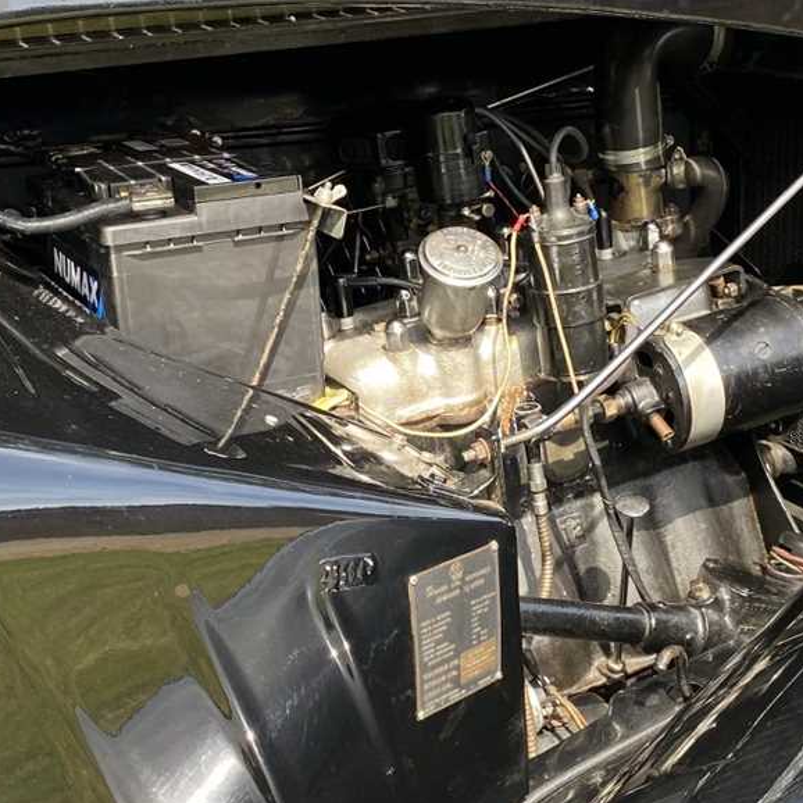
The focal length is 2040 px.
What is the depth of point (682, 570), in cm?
193.2
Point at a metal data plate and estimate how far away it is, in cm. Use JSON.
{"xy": [456, 628], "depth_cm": 138.5}
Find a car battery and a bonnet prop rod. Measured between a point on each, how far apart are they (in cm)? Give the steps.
Car battery: pixel (191, 254), depth ≈ 155.3 cm
Bonnet prop rod: pixel (702, 275), depth ≈ 170.4 cm
Difference in the image plane ≈ 40.3 cm
Depth difference = 170.4 - 155.3 = 15.1 cm
Straight-line distance = √(difference in the image plane² + depth difference²) = √(40.3² + 15.1²) = 43.0 cm
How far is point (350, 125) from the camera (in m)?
1.847
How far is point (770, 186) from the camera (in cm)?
204.4
